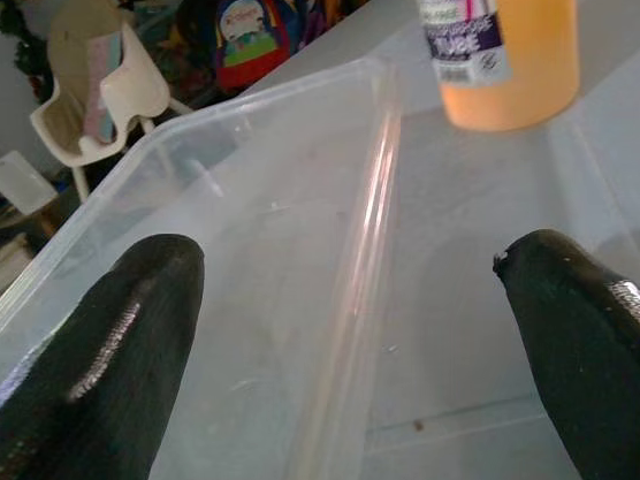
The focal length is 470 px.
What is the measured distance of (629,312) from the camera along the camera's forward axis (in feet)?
0.21

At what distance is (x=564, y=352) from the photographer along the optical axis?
76 mm

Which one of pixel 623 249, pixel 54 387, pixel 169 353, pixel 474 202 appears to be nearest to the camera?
pixel 54 387

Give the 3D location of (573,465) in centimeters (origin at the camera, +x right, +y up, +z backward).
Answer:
(4.5, -4.0, -8.2)

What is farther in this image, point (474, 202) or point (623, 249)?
point (474, 202)

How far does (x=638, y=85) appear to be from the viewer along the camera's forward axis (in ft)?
0.53

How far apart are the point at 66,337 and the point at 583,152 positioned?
15.6cm

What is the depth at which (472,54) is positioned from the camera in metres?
0.17

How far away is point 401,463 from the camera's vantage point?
0.10 m

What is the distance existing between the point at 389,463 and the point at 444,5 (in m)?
0.14

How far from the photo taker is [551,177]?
0.492 feet

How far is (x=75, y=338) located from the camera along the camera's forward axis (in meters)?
0.06

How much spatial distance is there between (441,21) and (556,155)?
6.3cm

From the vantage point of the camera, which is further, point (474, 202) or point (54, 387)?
point (474, 202)

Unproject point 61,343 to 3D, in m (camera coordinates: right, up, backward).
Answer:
(-0.035, -0.014, -0.062)

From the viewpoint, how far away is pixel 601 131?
0.500ft

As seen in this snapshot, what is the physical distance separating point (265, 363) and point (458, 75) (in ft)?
0.42

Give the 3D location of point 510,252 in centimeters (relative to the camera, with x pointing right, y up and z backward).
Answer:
(4.0, -0.3, -9.8)

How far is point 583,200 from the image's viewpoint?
136 millimetres

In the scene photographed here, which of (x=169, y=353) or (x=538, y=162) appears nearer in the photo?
(x=169, y=353)

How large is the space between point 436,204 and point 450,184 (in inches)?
0.47

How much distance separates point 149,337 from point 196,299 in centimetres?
2.2

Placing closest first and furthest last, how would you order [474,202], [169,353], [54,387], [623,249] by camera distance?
[54,387] → [169,353] → [623,249] → [474,202]
